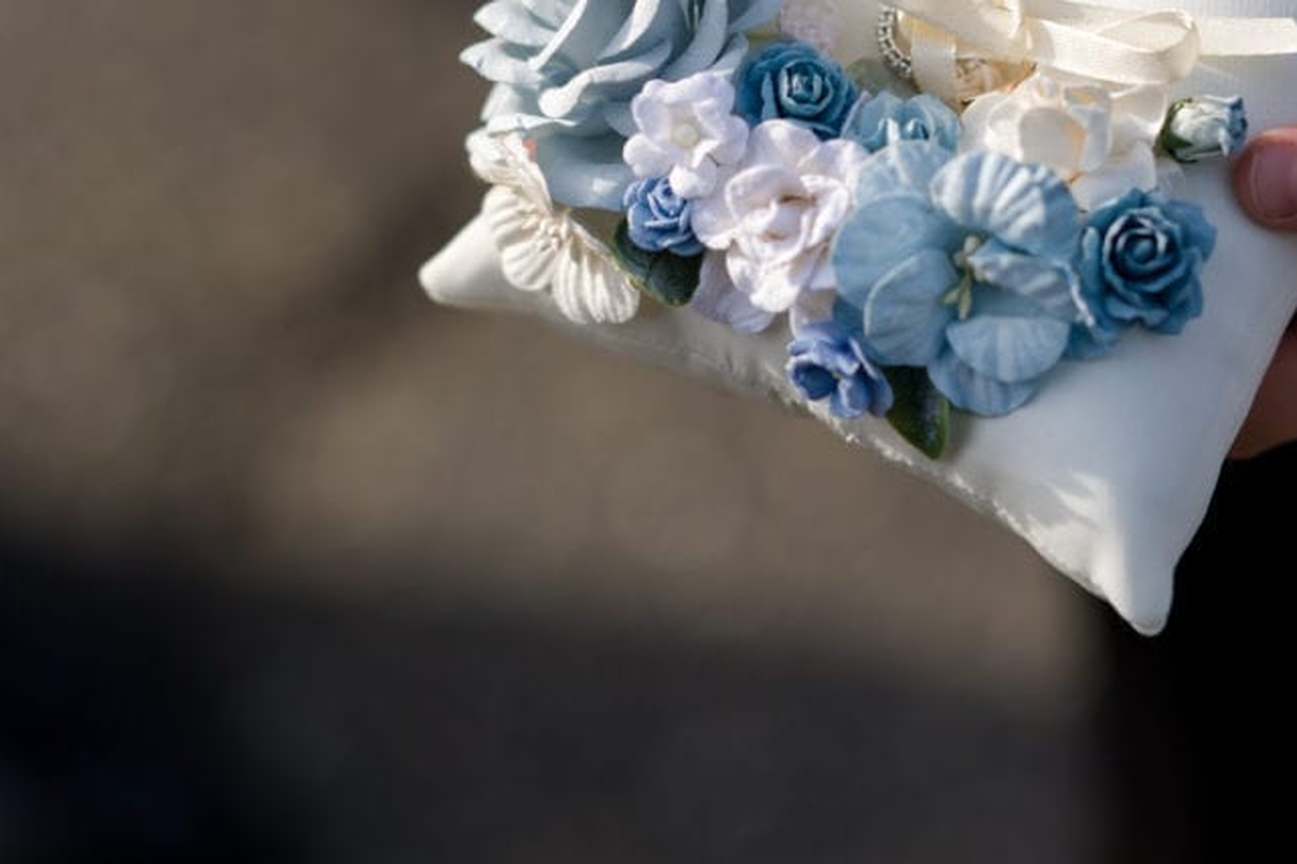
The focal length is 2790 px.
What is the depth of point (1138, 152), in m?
0.419
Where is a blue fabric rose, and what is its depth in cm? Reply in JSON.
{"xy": [618, 27], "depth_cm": 42.8}
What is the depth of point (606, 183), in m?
0.429
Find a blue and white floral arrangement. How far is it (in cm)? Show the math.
Location: (824, 164)
Edge pixels: (470, 53), (1196, 282)
Apparent size = sqrt((1196 - 470)**2 + (282 - 53)**2) = 761 px
Actual size ~ 11.6 cm
Depth = focal length * actual size / apparent size = 2790 * 11.6 / 761 = 42.5 cm
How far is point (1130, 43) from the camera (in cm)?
42.9
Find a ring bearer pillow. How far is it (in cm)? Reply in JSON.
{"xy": [952, 140], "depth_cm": 42.3}
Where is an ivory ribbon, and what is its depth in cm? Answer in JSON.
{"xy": [990, 9], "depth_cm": 43.2}
